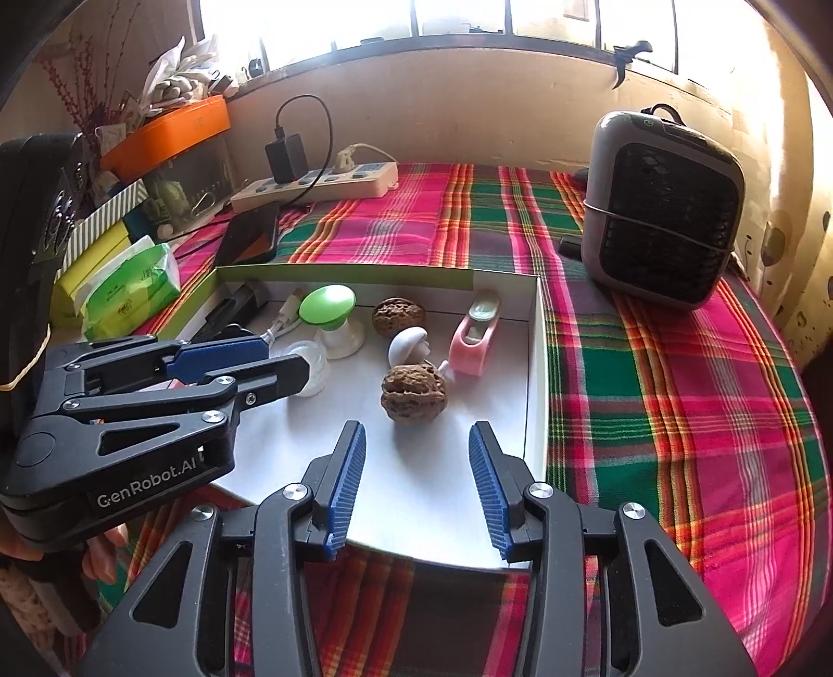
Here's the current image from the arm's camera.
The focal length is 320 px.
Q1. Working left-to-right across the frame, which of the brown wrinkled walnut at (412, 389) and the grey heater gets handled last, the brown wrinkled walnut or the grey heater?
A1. the grey heater

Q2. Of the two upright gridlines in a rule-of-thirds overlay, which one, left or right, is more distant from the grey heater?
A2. left

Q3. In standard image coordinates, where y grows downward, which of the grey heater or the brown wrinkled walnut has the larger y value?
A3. the brown wrinkled walnut

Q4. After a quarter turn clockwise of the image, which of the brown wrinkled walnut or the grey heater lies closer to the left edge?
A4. the brown wrinkled walnut

